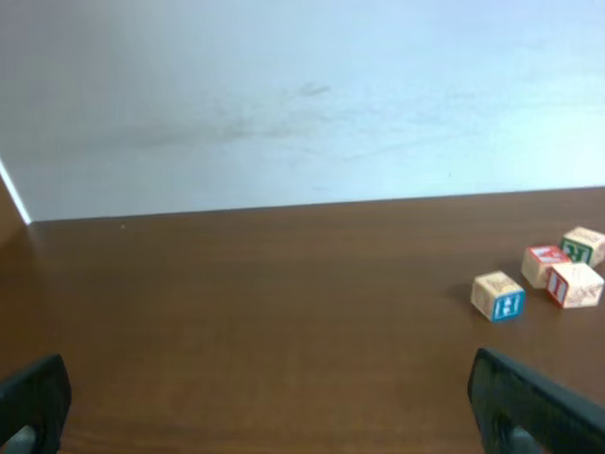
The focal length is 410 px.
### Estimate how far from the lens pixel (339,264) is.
Approximately 49.8 centimeters.

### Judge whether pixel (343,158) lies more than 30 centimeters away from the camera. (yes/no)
Yes

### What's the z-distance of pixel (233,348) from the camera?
About 39.1 centimeters.

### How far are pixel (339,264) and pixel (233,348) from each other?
It comes to 17.0 centimeters.

